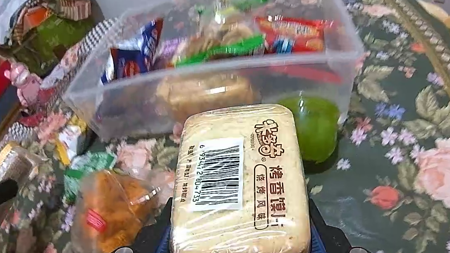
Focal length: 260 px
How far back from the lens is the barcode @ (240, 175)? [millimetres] 102 millimetres
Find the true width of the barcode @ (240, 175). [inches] 0.8 inches
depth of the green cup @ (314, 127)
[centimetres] 16.0 centimetres
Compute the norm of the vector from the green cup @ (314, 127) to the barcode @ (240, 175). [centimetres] 7.9 centimetres
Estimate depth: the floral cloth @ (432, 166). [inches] 5.7 inches
